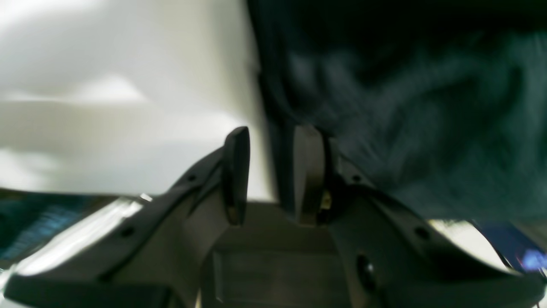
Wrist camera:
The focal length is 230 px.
From the look of it, point <339, 232> is 88 mm from the camera.
The front-to-back separation from point <128, 229> back to point <99, 75> is 117 mm.
When point <175, 140> and point <148, 228> are compared by distance to the camera, the closer is point <148, 228>.
Measured point to point, point <122, 97> and point <174, 223> are 158 mm apart.
Looking through the camera, point <122, 97> is about 179 mm away.
Going straight from point <148, 228> to point <339, 232> covers 64 mm.
The distance of point <99, 75> from point <128, 229> is about 173 mm.
